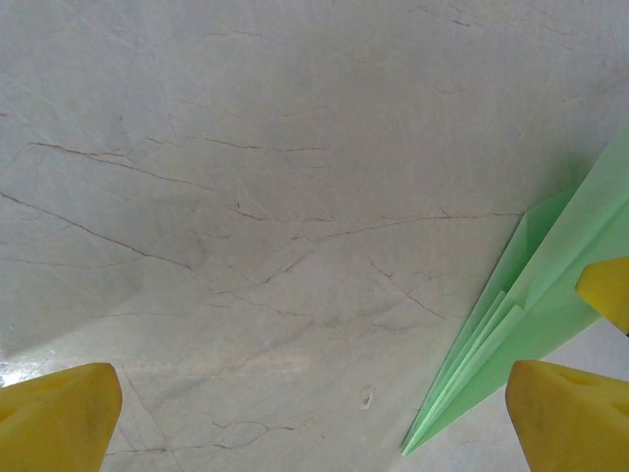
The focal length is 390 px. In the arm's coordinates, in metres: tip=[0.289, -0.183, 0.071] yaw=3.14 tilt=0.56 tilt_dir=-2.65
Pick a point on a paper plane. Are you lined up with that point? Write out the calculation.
Paper plane: pixel (550, 295)
Going straight down, the gripper lands at: (239, 310)
Error right in the picture ≈ 0.158 m
Error up in the picture ≈ -0.017 m (as if seen from straight overhead; perspective puts the point's pixel above the landing spot)
Picture right, in the arm's axes = (cos(yaw), sin(yaw)) = (cos(3.14), sin(3.14)) = (-1.000, 0.002)
Picture up, in the arm's axes = (-sin(yaw), cos(yaw)) = (-0.002, -1.000)
Move = error right * picture right + error up * picture up = 0.158 * (-1.000, 0.002) + (-0.017) * (-0.002, -1.000) = (-0.158, 0.017) m
Goal = tip + move = (0.289, -0.183) + (-0.158, 0.017) = (0.131, -0.166) m
Distance to move = sqrt((-0.158)^2 + 0.017^2) = 0.159 m
Lined up (within 0.02 m)? 0.159 >= 0.02, so no
